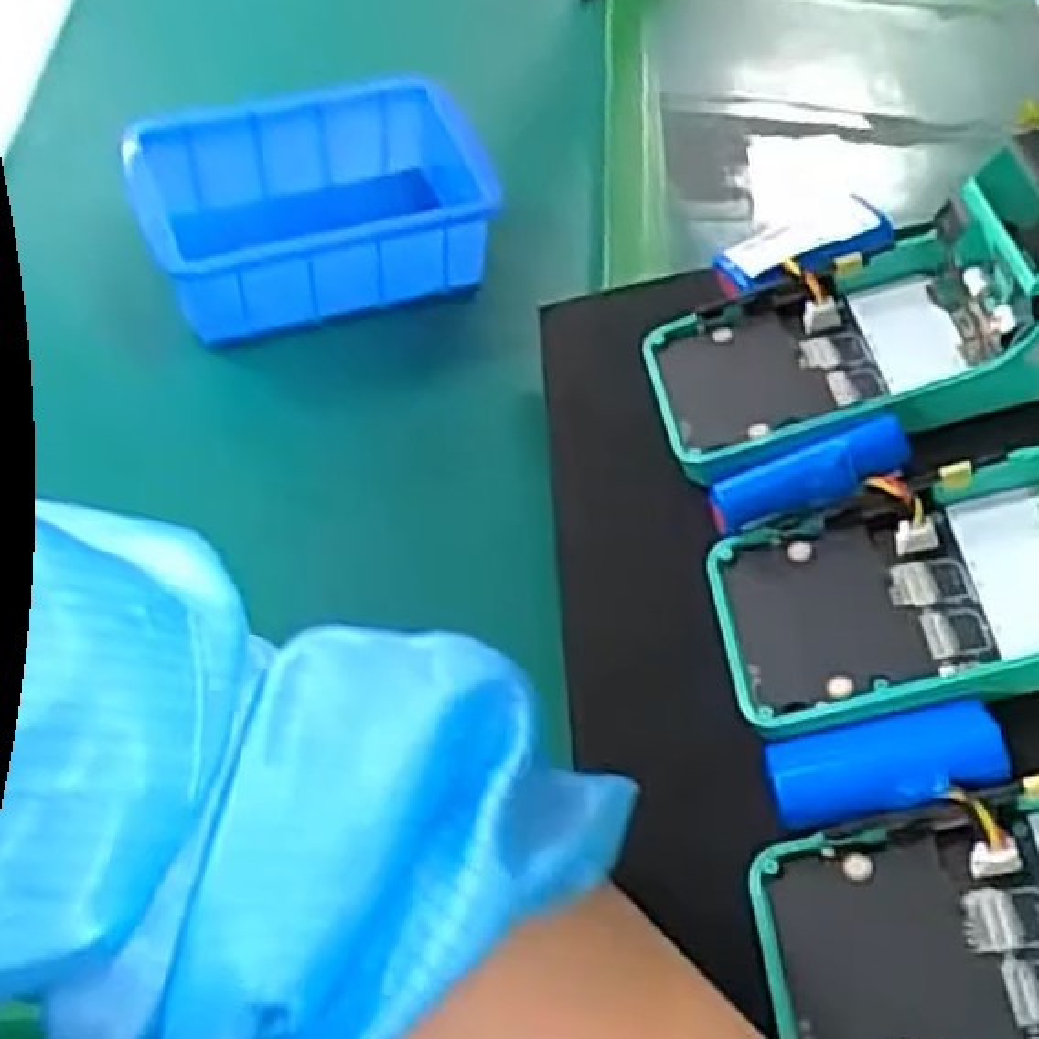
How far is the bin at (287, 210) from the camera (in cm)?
55.8
